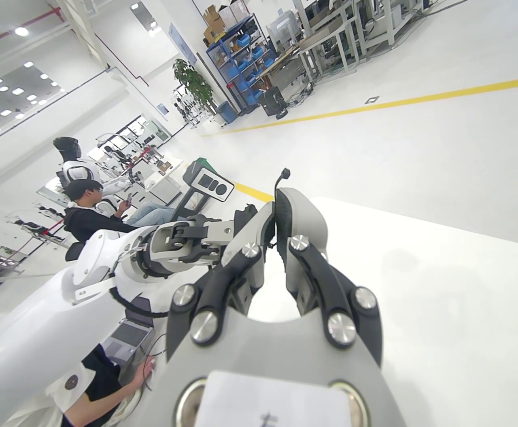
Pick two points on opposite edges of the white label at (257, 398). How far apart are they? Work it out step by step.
Actual span: about 3.5 cm
Endpoints: (202, 398), (347, 398)
Span in the image = 347 - 202 = 145 px
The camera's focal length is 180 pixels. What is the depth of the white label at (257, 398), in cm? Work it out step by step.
Depth = focal length * actual span / span in the image = 180 * 3.5 / 145 = 4.3 cm
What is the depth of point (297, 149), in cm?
230.4
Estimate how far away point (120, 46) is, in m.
4.77
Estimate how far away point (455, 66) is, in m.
1.77
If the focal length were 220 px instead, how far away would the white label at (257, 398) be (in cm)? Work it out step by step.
Depth = focal length * actual span / span in the image = 220 * 3.5 / 145 = 5.3 cm
